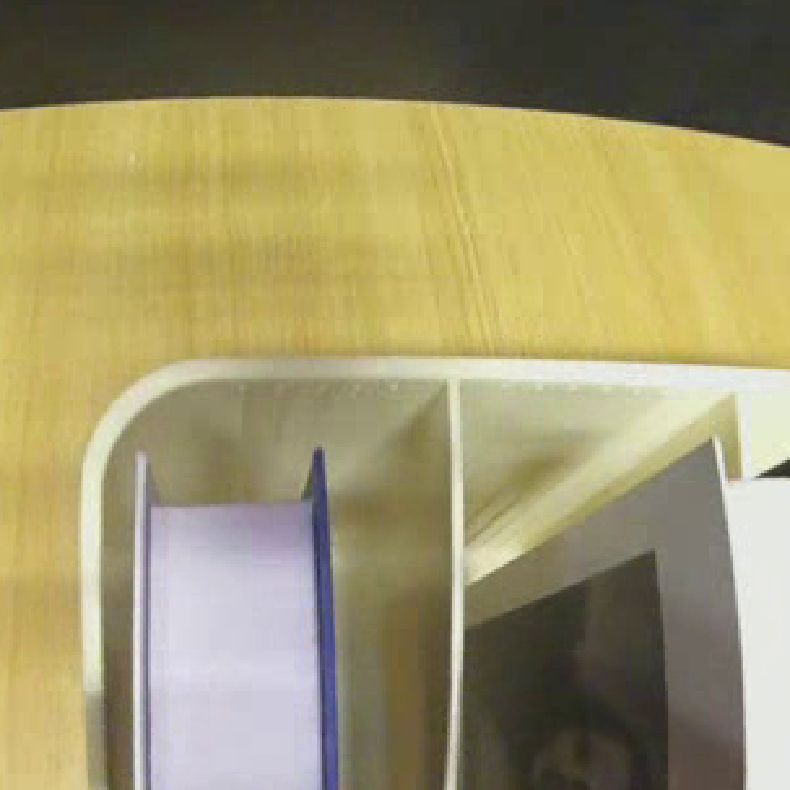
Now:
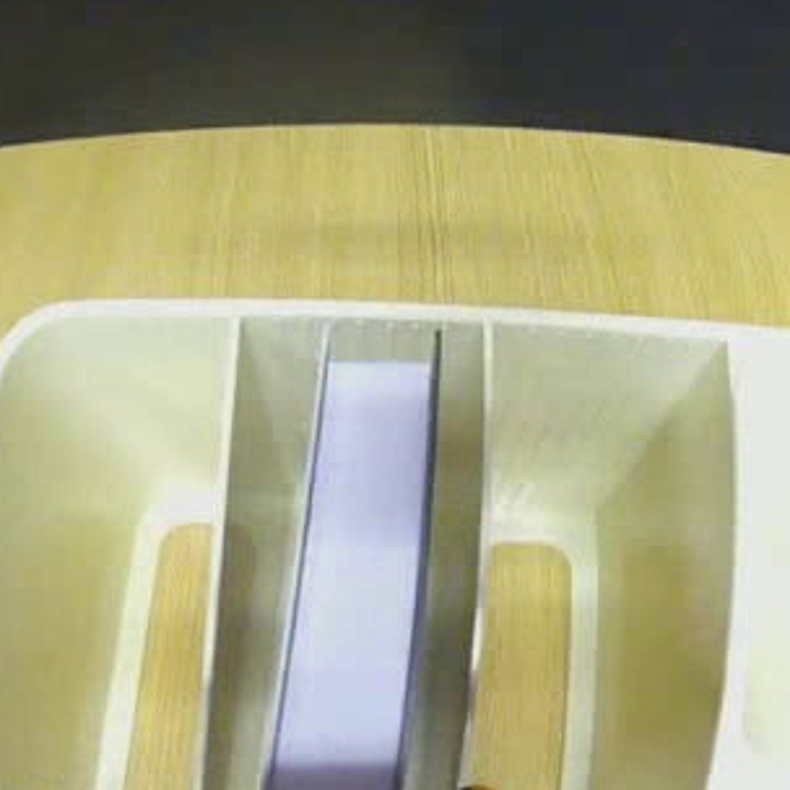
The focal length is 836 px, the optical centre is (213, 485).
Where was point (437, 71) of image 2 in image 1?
[468, 48]
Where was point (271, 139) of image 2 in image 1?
[255, 114]
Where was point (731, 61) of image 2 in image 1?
[773, 61]
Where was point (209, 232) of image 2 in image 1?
[199, 225]
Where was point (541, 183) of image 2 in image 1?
[565, 175]
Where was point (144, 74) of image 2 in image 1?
[121, 32]
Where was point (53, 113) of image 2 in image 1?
out of view
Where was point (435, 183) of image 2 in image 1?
[453, 172]
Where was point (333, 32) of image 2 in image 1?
out of view
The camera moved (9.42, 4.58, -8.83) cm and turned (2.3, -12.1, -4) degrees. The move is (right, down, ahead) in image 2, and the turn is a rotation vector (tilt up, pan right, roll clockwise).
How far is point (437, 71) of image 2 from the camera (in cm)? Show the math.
Match in image 1: (468, 48)
Lens distortion: too large to triangulate
Depth ≈ 43.3 cm
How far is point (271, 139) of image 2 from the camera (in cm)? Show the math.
Match in image 1: (255, 114)
Lens distortion: too large to triangulate
Depth ≈ 52.3 cm
